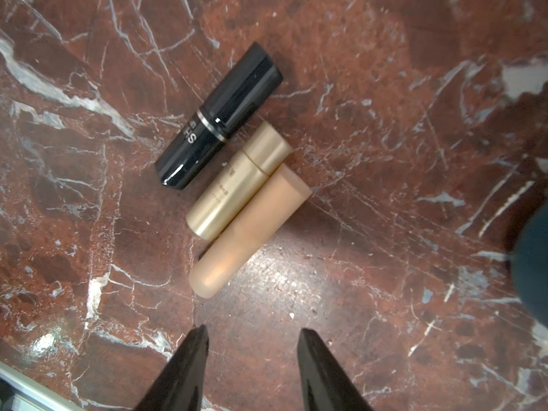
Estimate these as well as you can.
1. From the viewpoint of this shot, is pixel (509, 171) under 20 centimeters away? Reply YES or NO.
YES
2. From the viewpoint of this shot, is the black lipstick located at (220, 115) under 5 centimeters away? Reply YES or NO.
NO
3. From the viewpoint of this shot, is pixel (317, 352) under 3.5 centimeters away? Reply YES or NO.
NO
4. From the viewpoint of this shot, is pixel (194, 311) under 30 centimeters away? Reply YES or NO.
YES
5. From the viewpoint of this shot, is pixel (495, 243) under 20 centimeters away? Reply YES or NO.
YES
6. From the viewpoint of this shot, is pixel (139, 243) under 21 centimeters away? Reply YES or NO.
YES
